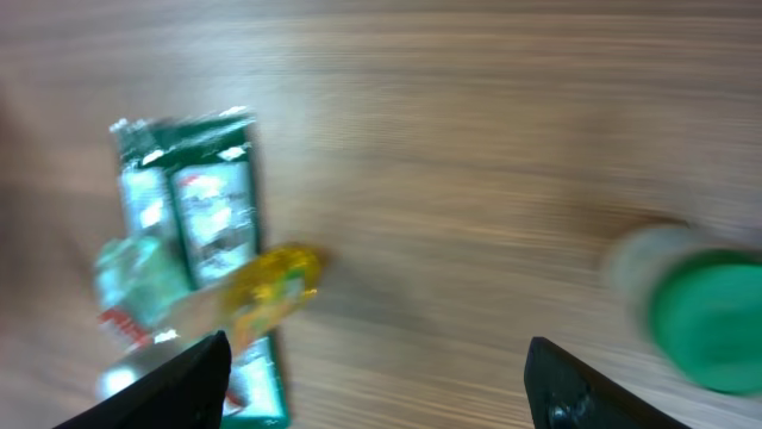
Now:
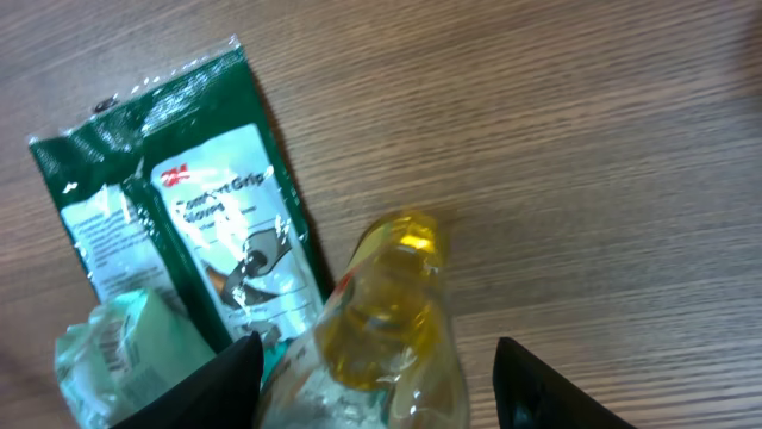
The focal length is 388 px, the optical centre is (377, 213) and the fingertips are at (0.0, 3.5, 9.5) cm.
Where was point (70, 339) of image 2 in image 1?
[109, 251]
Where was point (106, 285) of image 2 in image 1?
[137, 225]
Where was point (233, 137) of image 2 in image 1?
[230, 168]
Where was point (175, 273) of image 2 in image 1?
[176, 234]
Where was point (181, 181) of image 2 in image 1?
[193, 183]
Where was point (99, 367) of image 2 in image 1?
[123, 273]
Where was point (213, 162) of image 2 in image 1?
[214, 179]
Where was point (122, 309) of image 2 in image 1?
[140, 246]
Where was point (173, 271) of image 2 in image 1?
[175, 232]
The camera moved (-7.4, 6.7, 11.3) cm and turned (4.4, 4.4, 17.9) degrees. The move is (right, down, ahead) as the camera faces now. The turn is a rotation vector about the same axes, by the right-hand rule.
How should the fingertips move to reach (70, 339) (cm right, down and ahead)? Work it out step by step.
Match in image 1: (109, 251)
Lens distortion: small
With the camera's turn undone = (109, 251) rotated by (-4.4, -4.4, -17.9) degrees = (89, 376)
Parallax in y = 376 − 339 = 37 px
Pixels from centre = 376 − 213 = 163 px
Depth = (focal length × move down − pixels from centre × move ahead) / parallax = (388 × 6.7 − 163 × 11.3) / 37 = (2599.6 − 1841.9) / 37 = 757.7 / 37 = 20.5 cm
Right of the camera ≈ -16.4 cm
Down from the camera ≈ 6.7 cm
From the fingertips = (right, down, depth) − fingertips = (-16.4, 6.7, 20.5) − (0.0, 3.5, 9.5) = (-16.4, 3.2, 11.0) cm
Would closing now pinch that exact spot? no
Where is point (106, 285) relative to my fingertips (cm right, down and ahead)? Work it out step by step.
Match in image 1: (137, 225)
Lens distortion: small
With the camera's turn undone = (137, 225) rotated by (-4.4, -4.4, -17.9) degrees = (112, 339)
Parallax in y = 339 − 285 = 54 px
Pixels from centre = 339 − 213 = 126 px
Depth = (focal length × move down − pixels from centre × move ahead) / parallax = (388 × 6.7 − 126 × 11.3) / 54 = (2599.6 − 1423.8) / 54 = 1175.8 / 54 = 21.8 cm
Right of the camera ≈ -15.4 cm
Down from the camera ≈ 4.1 cm
From the fingertips = (right, down, depth) − fingertips = (-15.4, 4.1, 21.8) − (0.0, 3.5, 9.5) = (-15.4, 0.6, 12.3) cm
Would closing now pinch that exact spot? no
